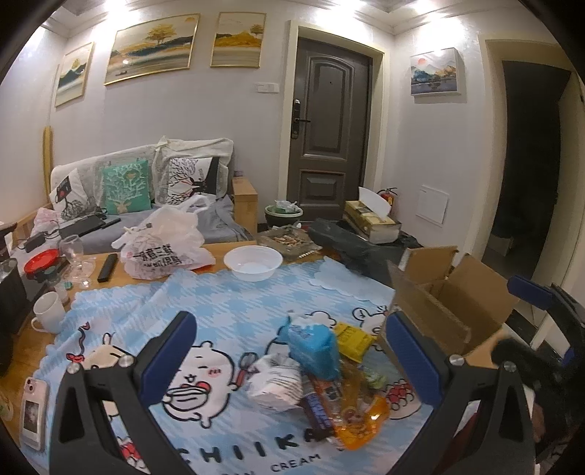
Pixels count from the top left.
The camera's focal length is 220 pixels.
Input: Work out how far the box at column 380, row 230 is from the white bowl at column 251, row 262. No need to be exact.
Output: 34 cm
Input: check: width of the white bowl at column 251, row 262 < 9 cm? (Y/N)
Output: N
Input: What distance separates the box at column 380, row 230 from the camera? No need to be exact.
Output: 54 cm
Input: Is it the white bowl at column 251, row 262 or the plastic bag at column 165, row 243 that's farther from the camera?
Output: the white bowl
